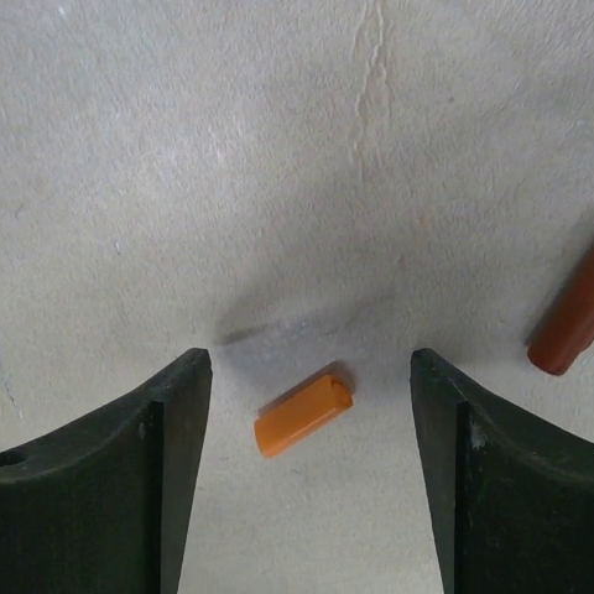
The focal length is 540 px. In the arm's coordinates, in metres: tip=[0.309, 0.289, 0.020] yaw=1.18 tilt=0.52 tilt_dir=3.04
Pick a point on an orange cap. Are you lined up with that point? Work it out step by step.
Orange cap: pixel (303, 413)
Where the gripper would land: (313, 351)
Error right in the image ≈ -0.003 m
Error up in the image ≈ -0.017 m
Image right, in the arm's axes = (cos(yaw), sin(yaw)) = (cos(1.18), sin(1.18)) = (0.381, 0.925)
Image up, in the arm's axes = (-sin(yaw), cos(yaw)) = (-0.925, 0.381)
Move = error right × image right + error up × image up = -0.003 × (0.381, 0.925) + (-0.017) × (-0.925, 0.381) = (0.015, -0.009) m
Goal = tip + move = (0.309, 0.289) + (0.015, -0.009) = (0.324, 0.280) m
Distance to move = √(0.015² + (-0.009)²) = 0.017 m
Lined up (within 0.02 m)? 0.017 < 0.02, so yes
